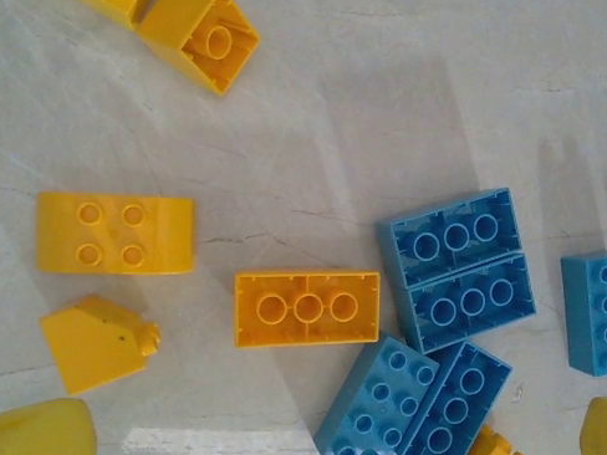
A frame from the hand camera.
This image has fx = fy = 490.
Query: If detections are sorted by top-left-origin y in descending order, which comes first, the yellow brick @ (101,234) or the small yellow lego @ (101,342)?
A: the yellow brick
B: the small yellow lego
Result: B: the small yellow lego
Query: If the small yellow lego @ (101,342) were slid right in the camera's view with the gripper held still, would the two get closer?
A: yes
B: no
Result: A: yes
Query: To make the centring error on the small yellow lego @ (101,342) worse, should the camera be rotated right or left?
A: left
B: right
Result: B: right
